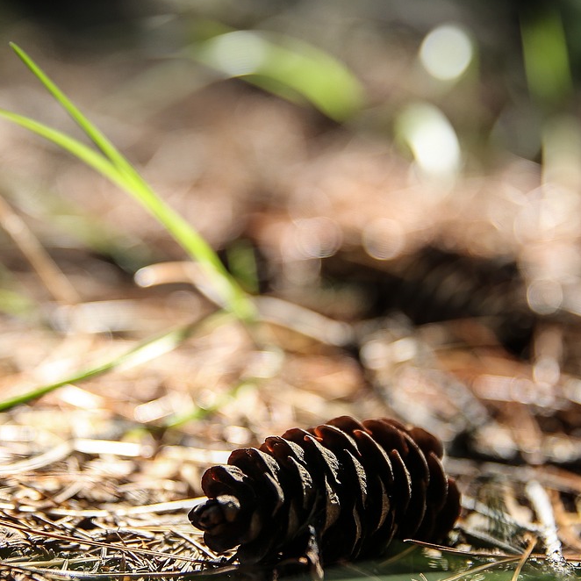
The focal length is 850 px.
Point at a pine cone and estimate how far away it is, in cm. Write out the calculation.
Pixel: (329, 491)
Endpoints: (190, 512), (450, 478)
Apparent span = √((450 - 190)² + (512 - 478)²) = 262 px
True span ≈ 4.9 cm
Depth = focal length · true span / apparent span = 850 · 4.9 / 262 = 15.9 cm
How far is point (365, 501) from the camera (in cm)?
15.8
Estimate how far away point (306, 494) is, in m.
0.154
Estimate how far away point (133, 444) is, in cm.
21.2
